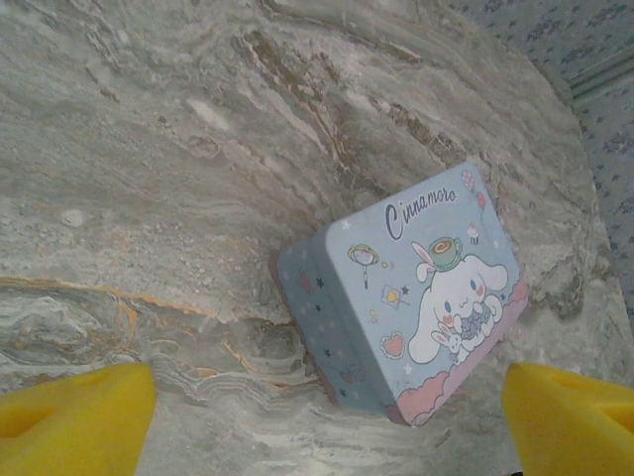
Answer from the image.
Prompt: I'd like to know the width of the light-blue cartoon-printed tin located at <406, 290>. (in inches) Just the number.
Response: 5.0

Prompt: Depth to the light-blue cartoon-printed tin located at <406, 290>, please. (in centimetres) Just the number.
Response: 24.0

